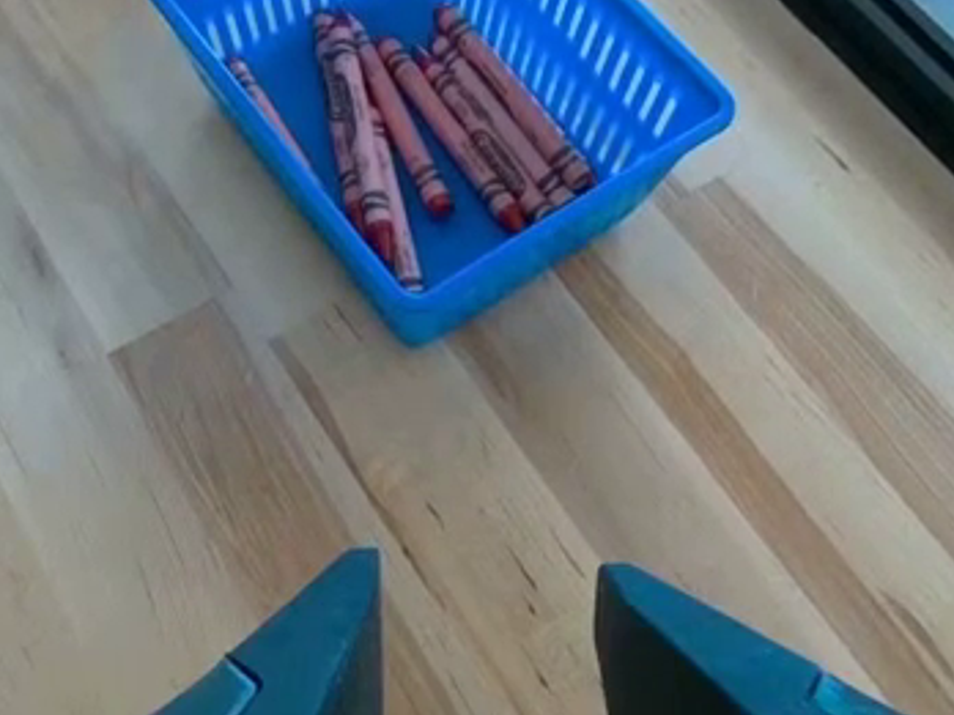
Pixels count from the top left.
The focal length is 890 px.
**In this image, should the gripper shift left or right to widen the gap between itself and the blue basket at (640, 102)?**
left

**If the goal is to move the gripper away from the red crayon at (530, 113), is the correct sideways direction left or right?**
left

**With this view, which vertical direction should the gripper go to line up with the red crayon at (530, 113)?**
up

